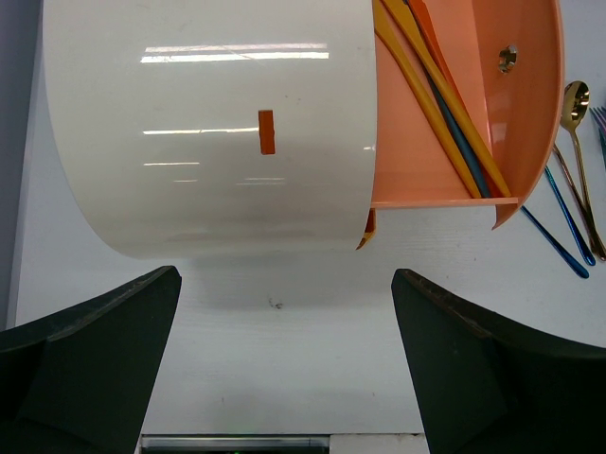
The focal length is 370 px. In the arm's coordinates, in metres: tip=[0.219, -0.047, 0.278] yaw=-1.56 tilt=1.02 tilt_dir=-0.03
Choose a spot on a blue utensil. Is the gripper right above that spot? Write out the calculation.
Blue utensil: at (583, 248)
Going straight down, the gripper lands at: (277, 279)
Error right in the image ≈ 0.360 m
Error up in the image ≈ 0.040 m
Image right, in the arm's axes = (cos(yaw), sin(yaw)) = (cos(-1.56), sin(-1.56)) = (0.011, -1.000)
Image up, in the arm's axes = (-sin(yaw), cos(yaw)) = (1.000, 0.011)
Move = error right · image right + error up · image up = 0.360 · (0.011, -1.000) + 0.040 · (1.000, 0.011) = (0.044, -0.360) m
New position = tip + move = (0.219, -0.047) + (0.044, -0.360) = (0.263, -0.407) m
Distance to move = √(0.044² + (-0.360)²) = 0.363 m
Lined up (within 0.02 m)? 0.363 ≥ 0.02, so no
